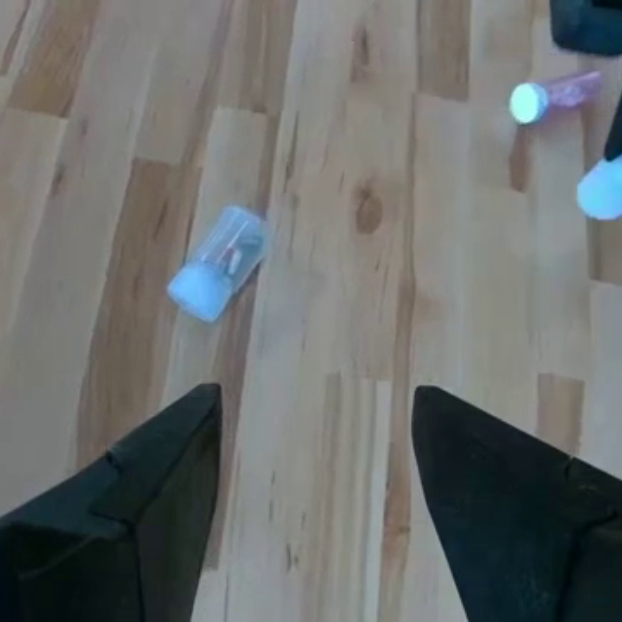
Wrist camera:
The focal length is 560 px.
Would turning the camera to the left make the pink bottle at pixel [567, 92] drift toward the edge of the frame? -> Yes.
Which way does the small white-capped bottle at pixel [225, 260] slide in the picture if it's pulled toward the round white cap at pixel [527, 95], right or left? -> Right.
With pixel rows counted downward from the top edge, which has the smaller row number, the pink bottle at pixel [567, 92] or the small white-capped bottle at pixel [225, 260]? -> The pink bottle.
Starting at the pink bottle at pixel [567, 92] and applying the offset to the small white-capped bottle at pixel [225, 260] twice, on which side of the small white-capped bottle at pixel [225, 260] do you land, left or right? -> Left.
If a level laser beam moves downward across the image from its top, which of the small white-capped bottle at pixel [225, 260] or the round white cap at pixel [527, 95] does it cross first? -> The round white cap.
